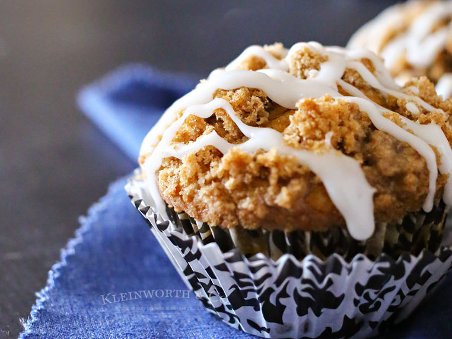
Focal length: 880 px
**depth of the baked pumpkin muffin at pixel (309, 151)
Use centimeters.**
19.4 cm.

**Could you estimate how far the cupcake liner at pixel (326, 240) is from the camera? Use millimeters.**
198 mm.

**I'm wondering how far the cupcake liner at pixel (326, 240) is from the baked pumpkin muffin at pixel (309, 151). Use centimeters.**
2.1 cm.

